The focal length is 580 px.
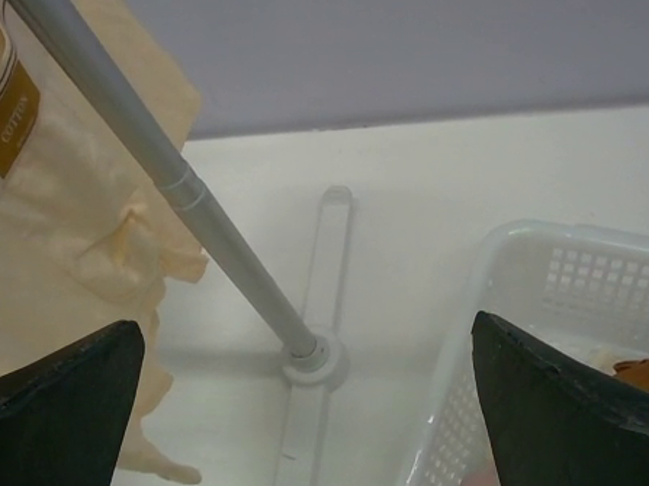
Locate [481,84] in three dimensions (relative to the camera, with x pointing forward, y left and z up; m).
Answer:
(0.608, -0.165, 0.167)

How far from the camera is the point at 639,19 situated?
1.726ft

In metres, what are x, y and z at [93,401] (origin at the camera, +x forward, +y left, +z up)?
(0.118, 0.048, -0.033)

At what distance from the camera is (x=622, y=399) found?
3.47 inches

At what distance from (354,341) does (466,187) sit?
0.654ft

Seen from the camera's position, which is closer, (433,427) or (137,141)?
(137,141)

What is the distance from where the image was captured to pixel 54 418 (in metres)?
0.101

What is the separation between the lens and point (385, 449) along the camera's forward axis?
46.5cm

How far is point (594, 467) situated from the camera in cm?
8.1

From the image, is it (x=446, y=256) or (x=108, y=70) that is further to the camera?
(x=446, y=256)

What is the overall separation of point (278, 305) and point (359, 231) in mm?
197

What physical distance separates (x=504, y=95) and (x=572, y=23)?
0.099m

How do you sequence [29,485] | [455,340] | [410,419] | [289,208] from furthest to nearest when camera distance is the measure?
1. [289,208]
2. [410,419]
3. [455,340]
4. [29,485]

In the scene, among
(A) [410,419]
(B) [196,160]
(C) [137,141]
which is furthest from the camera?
(B) [196,160]

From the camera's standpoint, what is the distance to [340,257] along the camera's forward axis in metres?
0.560

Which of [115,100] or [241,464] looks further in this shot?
[241,464]

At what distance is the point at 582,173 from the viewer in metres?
0.567

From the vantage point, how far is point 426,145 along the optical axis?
0.633 metres

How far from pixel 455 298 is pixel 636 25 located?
0.305 m

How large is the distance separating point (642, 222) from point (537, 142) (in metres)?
0.134

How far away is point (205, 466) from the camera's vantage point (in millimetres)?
491

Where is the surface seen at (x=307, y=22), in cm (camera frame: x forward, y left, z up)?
(57.1, 1.7, 21.8)

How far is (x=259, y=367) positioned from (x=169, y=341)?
0.337ft
